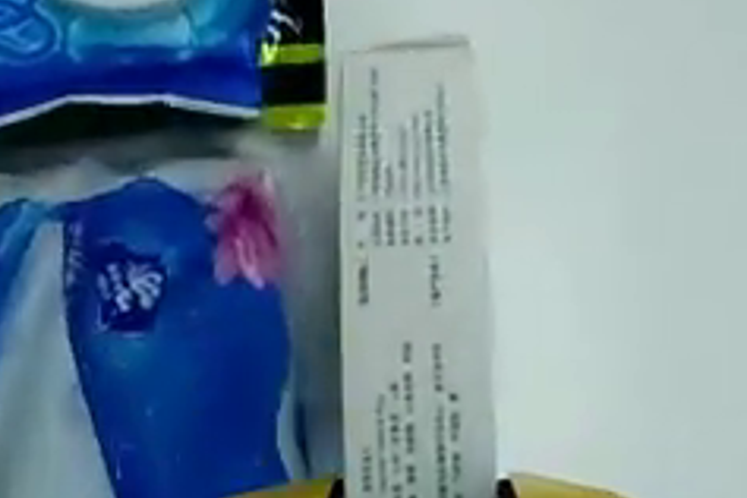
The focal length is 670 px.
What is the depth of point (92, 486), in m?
0.108
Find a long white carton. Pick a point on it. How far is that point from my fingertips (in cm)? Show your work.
Where the fingertips would meet: at (477, 460), depth ≈ 12.8 cm
Long white carton: at (417, 329), depth ≈ 11.7 cm
Ahead = object depth - fingertip depth = 11.7 - 12.8 = -1.1 cm
Right of the fingertips ≈ -1.2 cm
Down from the fingertips ≈ -3.0 cm
Straight-line distance = √(ahead² + right² + down²) = √((-1.1)² + (-1.2)² + (-3.0)²) = 3.4 cm
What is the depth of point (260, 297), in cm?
14.6
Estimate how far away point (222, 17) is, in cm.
15.8
